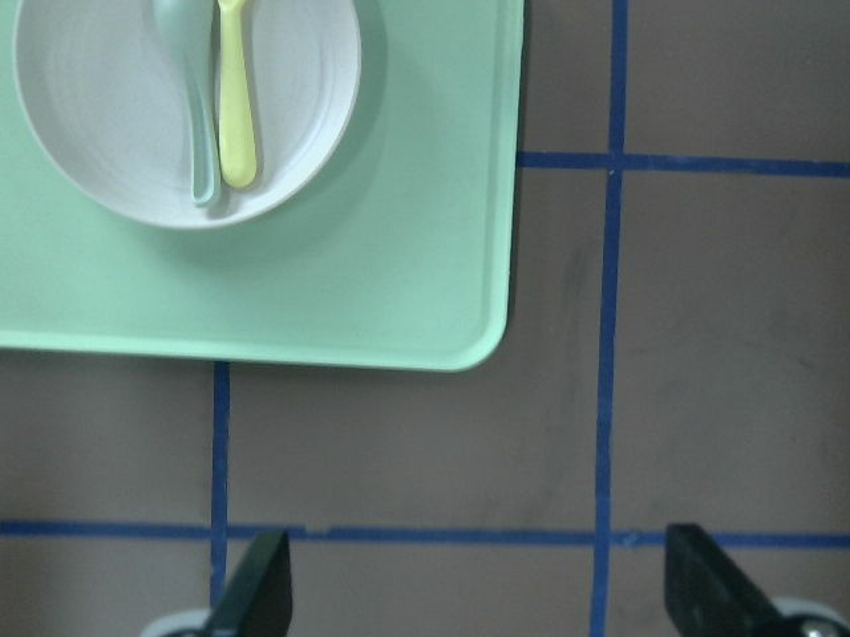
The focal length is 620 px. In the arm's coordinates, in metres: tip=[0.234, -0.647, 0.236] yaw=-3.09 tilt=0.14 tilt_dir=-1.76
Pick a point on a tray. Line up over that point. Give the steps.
Tray: at (376, 268)
Going straight down, the gripper lands at: (438, 422)
Offset right in the image ≈ -0.037 m
Offset up in the image ≈ 0.098 m
Image right, in the arm's axes = (cos(yaw), sin(yaw)) = (cos(-3.09), sin(-3.09)) = (-0.999, -0.052)
Image up, in the arm's axes = (-sin(yaw), cos(yaw)) = (0.052, -0.999)
Move = offset right · image right + offset up · image up = -0.037 · (-0.999, -0.052) + 0.098 · (0.052, -0.999) = (0.042, -0.096) m
Target = tip + move = (0.234, -0.647) + (0.042, -0.096) = (0.276, -0.743) m
Distance to move = √(0.042² + (-0.096)²) = 0.105 m
Lined up to begin with (within 0.02 m)? 0.105 ≥ 0.02, so no
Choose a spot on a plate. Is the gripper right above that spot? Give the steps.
Plate: at (96, 73)
Going straight down, the gripper lands at: (438, 422)
Offset right in the image ≈ -0.204 m
Offset up in the image ≈ 0.218 m
Image right, in the arm's axes = (cos(yaw), sin(yaw)) = (cos(-3.09), sin(-3.09)) = (-0.999, -0.052)
Image up, in the arm's axes = (-sin(yaw), cos(yaw)) = (0.052, -0.999)
Move = offset right · image right + offset up · image up = -0.204 · (-0.999, -0.052) + 0.218 · (0.052, -0.999) = (0.215, -0.207) m
Target = tip + move = (0.234, -0.647) + (0.215, -0.207) = (0.449, -0.854) m
Distance to move = √(0.215² + (-0.207)²) = 0.298 m
Lined up (within 0.02 m)? 0.298 ≥ 0.02, so no
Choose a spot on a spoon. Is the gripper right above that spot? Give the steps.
Spoon: at (183, 20)
Going straight down, the gripper lands at: (438, 422)
Offset right in the image ≈ -0.146 m
Offset up in the image ≈ 0.243 m
Image right, in the arm's axes = (cos(yaw), sin(yaw)) = (cos(-3.09), sin(-3.09)) = (-0.999, -0.052)
Image up, in the arm's axes = (-sin(yaw), cos(yaw)) = (0.052, -0.999)
Move = offset right · image right + offset up · image up = -0.146 · (-0.999, -0.052) + 0.243 · (0.052, -0.999) = (0.158, -0.235) m
Target = tip + move = (0.234, -0.647) + (0.158, -0.235) = (0.392, -0.882) m
Distance to move = √(0.158² + (-0.235)²) = 0.283 m
Lined up (within 0.02 m)? 0.283 ≥ 0.02, so no
